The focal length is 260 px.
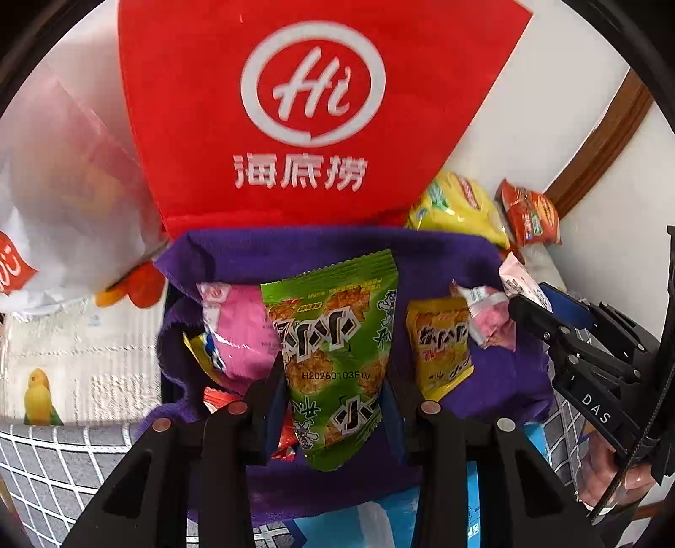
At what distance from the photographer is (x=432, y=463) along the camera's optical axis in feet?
0.17

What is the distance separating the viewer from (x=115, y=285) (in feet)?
0.59

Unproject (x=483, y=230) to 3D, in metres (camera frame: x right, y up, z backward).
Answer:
(0.192, 0.080, -0.284)

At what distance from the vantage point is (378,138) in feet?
0.50

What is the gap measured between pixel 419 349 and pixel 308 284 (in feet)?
0.40

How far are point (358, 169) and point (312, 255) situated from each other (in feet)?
0.28

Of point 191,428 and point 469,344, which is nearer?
point 191,428

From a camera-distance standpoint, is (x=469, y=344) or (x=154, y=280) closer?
(x=154, y=280)

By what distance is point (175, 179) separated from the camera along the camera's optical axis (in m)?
0.14

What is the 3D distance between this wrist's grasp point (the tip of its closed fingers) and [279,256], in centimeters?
11.6

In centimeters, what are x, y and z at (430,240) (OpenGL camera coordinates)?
(10.0, 5.3, -24.7)

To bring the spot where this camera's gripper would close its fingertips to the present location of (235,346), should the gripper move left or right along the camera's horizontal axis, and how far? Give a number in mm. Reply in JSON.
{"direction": "left", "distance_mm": 50}

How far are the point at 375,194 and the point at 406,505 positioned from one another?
0.22 m

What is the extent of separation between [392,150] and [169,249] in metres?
0.18

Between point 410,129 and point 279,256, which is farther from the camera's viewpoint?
point 279,256

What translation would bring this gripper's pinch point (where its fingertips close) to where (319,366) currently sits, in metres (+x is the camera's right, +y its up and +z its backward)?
(-0.005, 0.008, 0.039)

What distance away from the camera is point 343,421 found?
0.09 meters

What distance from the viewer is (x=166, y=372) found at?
0.413 feet

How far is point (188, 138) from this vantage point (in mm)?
120

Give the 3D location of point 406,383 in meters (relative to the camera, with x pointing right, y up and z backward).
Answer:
(0.027, -0.034, -0.090)

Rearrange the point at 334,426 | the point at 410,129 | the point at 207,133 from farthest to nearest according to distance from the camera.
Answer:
the point at 410,129 → the point at 207,133 → the point at 334,426

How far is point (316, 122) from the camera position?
13.4 centimetres

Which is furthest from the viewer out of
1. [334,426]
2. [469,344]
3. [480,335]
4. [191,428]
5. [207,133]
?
[469,344]

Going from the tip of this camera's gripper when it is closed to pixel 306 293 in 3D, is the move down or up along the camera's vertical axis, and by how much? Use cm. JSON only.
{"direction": "up", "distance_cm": 3.5}

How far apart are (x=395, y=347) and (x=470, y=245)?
15.0 cm

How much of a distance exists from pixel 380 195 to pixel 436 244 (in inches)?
3.56

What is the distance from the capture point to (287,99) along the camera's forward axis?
0.12 m
